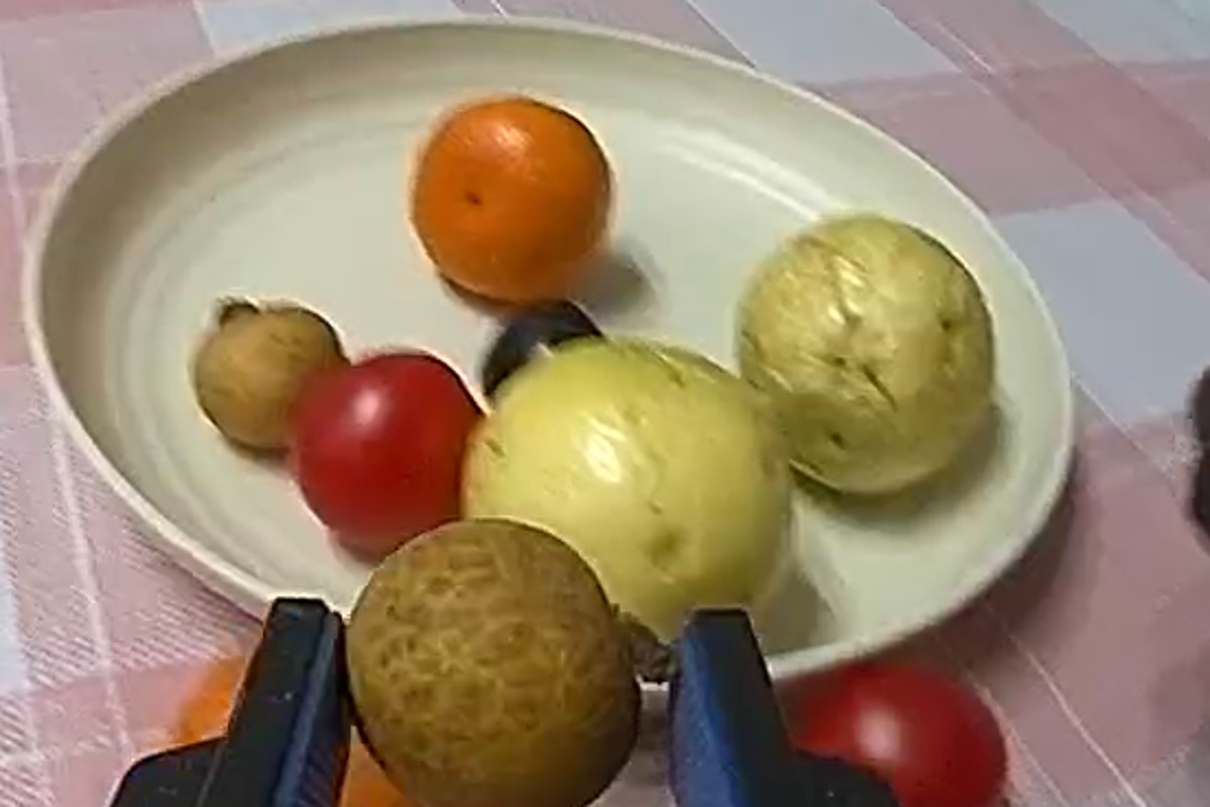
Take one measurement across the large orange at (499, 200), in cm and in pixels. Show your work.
Real size ≈ 3.9 cm
Edges: (411, 200), (610, 200)
Size in the image = 610 - 411 = 199 px
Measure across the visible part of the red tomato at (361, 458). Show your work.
Real size ≈ 3.1 cm
Edges: (300, 490), (474, 402)
Size in the image = √((474 - 300)² + (490 - 402)²) = 195 px
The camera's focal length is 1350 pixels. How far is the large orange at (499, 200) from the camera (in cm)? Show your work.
Distance from the camera = focal length × real size / size in the image = 1350 × 3.9 / 199 = 26.5 cm
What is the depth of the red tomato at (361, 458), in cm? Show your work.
Distance from the camera = focal length × real size / size in the image = 1350 × 3.1 / 195 = 21.5 cm
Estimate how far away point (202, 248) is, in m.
0.279
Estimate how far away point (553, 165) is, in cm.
26.1
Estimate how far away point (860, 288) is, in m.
0.224
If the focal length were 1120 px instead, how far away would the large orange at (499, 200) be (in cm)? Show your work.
Distance from the camera = focal length × real size / size in the image = 1120 × 3.9 / 199 = 21.9 cm
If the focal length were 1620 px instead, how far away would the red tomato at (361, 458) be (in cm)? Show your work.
Distance from the camera = focal length × real size / size in the image = 1620 × 3.1 / 195 = 25.8 cm
